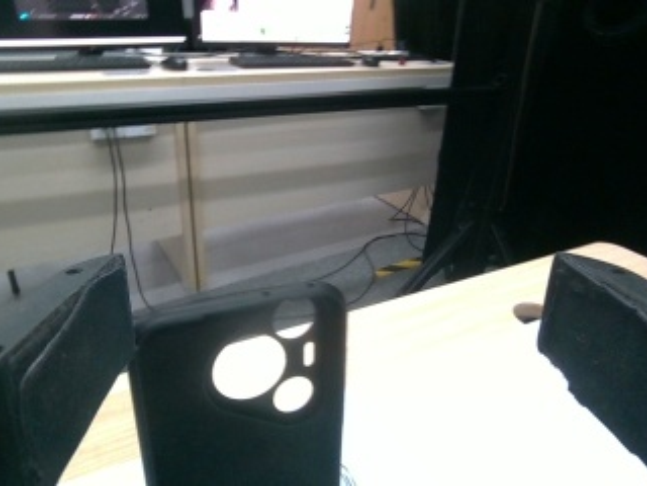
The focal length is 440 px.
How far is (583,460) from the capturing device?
298 millimetres

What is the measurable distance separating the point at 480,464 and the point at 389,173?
64.32 inches

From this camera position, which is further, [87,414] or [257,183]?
[257,183]

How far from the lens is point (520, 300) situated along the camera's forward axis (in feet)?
1.616

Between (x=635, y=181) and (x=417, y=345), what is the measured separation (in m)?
1.127

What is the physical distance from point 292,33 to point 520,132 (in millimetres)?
897

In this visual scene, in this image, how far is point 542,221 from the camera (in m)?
1.493

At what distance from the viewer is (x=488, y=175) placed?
147.4cm

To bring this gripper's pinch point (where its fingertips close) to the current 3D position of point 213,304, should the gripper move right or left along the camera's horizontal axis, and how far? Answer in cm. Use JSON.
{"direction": "left", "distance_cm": 3.6}

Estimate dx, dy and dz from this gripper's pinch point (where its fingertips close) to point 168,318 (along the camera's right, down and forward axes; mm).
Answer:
(-48, 16, 16)

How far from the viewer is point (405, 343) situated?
413 millimetres

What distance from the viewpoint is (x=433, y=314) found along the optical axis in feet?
1.501

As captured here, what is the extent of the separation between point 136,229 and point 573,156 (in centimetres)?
134.5

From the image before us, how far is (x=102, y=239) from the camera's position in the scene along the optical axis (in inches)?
50.10

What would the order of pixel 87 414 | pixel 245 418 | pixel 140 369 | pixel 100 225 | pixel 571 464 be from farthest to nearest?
pixel 100 225, pixel 571 464, pixel 245 418, pixel 140 369, pixel 87 414

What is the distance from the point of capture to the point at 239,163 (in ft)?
4.776

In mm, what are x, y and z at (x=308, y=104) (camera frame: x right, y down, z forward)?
(-37, -324, 1025)

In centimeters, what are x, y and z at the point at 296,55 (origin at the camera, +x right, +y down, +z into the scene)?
(-10.8, -72.2, 168.7)

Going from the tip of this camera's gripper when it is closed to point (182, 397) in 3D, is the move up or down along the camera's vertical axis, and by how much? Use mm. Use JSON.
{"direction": "down", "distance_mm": 44}

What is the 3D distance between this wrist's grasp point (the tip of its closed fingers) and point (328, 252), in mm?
1809

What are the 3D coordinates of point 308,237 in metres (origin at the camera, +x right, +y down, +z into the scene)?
(-0.073, -0.023, 2.003)

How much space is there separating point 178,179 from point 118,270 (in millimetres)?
1335

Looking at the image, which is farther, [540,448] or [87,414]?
[540,448]

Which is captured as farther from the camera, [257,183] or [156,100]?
[257,183]

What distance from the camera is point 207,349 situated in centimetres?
14.1

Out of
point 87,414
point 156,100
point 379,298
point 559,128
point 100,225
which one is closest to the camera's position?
point 87,414

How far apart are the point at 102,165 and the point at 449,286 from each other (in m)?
1.053
